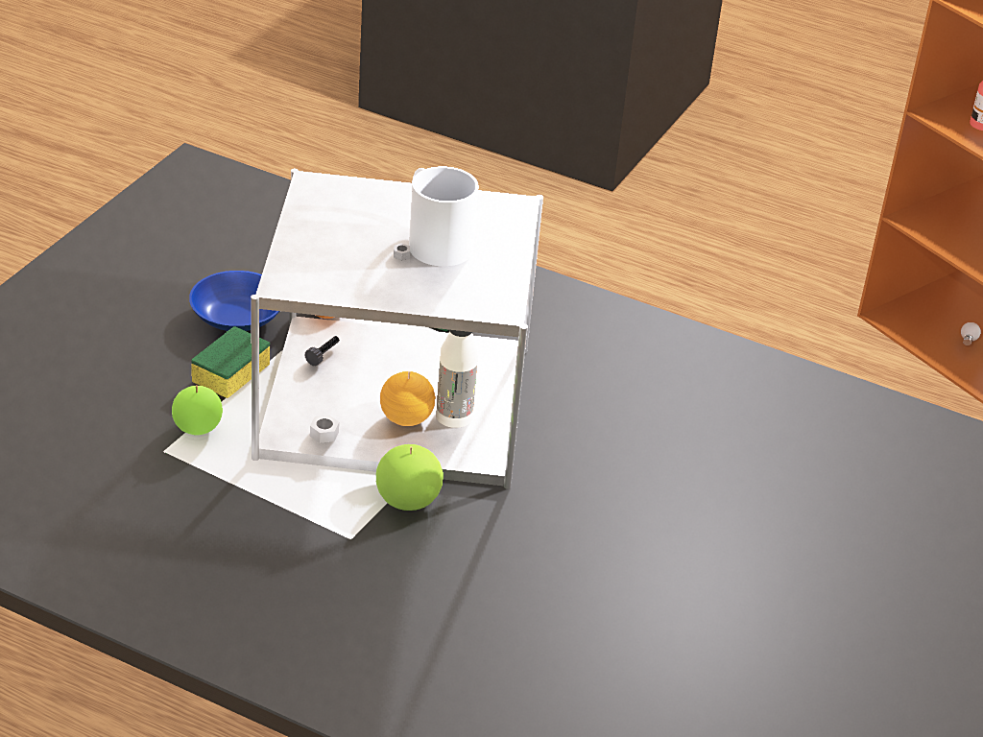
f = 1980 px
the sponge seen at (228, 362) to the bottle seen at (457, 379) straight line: 31 centimetres
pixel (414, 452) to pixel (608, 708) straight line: 40 centimetres
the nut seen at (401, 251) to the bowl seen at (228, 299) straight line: 41 centimetres
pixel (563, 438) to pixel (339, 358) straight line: 32 centimetres
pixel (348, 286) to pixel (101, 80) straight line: 245 centimetres
